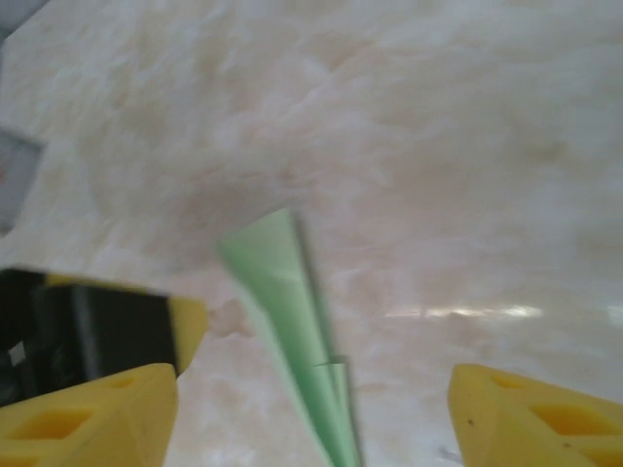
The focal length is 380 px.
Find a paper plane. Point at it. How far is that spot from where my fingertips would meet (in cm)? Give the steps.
Where the fingertips would meet: at (314, 382), depth ≈ 9.3 cm
Paper plane: at (292, 321), depth ≈ 23.8 cm
Forward = object depth - fingertip depth = 23.8 - 9.3 = 14.5 cm
Right of the fingertips ≈ -1.3 cm
Down from the fingertips ≈ 1.7 cm
Straight-line distance = √(forward² + right² + down²) = √(14.5² + (-1.3)² + 1.7²) = 14.7 cm
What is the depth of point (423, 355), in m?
0.195
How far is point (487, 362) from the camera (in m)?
0.180
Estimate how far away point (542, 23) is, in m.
0.188
